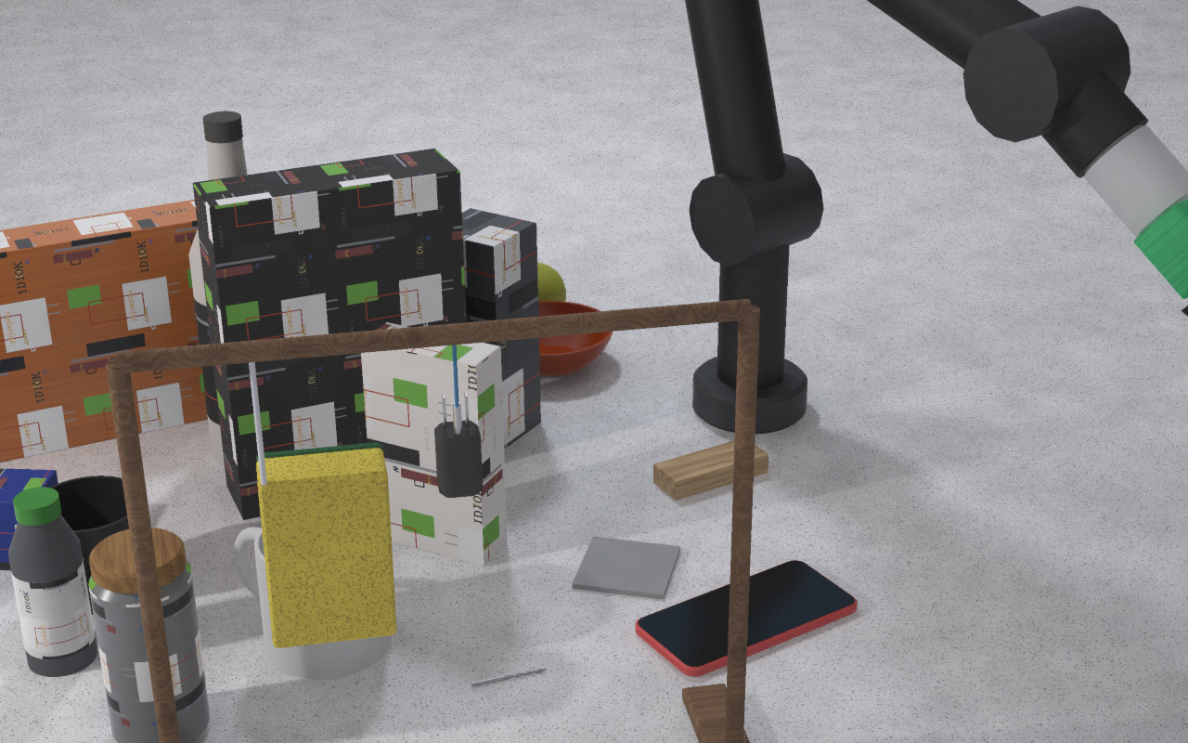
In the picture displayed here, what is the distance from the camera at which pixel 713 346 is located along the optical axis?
1.72m

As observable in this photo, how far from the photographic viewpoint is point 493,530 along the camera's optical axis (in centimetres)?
136.3

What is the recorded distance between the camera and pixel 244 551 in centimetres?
128.0

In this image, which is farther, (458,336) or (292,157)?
(292,157)

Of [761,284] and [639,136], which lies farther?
[639,136]

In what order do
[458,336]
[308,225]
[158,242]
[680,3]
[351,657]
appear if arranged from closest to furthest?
[458,336] → [351,657] → [308,225] → [158,242] → [680,3]

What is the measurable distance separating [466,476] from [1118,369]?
34.63 inches

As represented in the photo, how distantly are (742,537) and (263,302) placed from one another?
48.2 centimetres

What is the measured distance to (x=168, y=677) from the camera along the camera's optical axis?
1.02 metres

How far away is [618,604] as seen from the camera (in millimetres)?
1314

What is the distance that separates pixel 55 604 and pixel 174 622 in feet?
0.46

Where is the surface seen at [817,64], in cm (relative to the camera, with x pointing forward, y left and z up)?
(258.4, -32.8, 45.1)

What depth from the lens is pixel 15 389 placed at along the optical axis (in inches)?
58.84

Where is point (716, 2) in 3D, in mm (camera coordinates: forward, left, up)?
(1440, -101, 302)

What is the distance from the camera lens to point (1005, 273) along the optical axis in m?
1.88

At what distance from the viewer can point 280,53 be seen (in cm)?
265.5

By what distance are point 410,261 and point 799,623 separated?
0.41 metres

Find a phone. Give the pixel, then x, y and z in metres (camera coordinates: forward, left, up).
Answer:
(772, 617), at (1.282, -0.130, -0.179)
